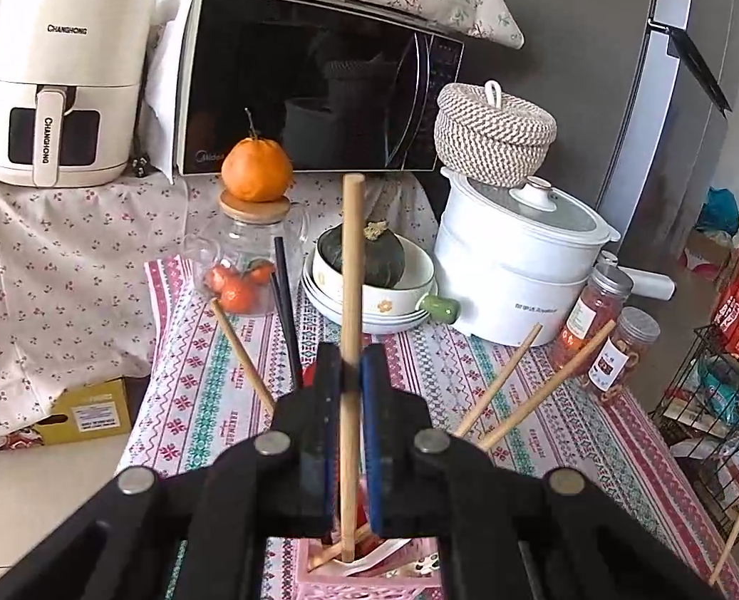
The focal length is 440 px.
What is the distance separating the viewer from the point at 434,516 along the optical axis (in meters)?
0.069

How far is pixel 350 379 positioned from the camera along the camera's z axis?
12.3 cm

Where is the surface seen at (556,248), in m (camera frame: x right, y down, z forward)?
(0.210, -0.053, 0.458)

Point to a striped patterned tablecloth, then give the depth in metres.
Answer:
(199, 403), 0.371 metres

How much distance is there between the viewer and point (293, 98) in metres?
0.530

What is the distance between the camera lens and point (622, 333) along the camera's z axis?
1.471 ft

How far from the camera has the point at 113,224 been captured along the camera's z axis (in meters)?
0.515

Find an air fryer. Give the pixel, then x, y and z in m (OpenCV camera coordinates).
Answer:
(67, 83), at (-0.360, -0.247, 0.381)

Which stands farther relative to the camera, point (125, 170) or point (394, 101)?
point (394, 101)

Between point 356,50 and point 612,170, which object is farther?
point 612,170

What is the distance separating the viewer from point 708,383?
0.503m

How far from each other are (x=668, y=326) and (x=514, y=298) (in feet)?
4.404

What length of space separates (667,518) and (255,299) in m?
0.527

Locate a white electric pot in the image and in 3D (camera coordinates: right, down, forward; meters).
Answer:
(519, 268), at (0.172, -0.033, 0.480)

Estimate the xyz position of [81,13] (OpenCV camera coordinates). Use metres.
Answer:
(-0.336, -0.323, 0.344)

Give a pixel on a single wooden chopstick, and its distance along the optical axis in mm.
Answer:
[352,254], 127 mm

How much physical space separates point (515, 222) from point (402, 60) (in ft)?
1.049

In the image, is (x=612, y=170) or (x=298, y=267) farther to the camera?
(x=612, y=170)

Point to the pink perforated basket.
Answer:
(355, 593)

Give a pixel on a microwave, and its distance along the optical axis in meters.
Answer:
(313, 90), 0.539 meters

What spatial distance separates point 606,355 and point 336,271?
337 millimetres

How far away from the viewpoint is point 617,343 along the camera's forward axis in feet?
1.496

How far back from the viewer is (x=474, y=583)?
5.0 centimetres
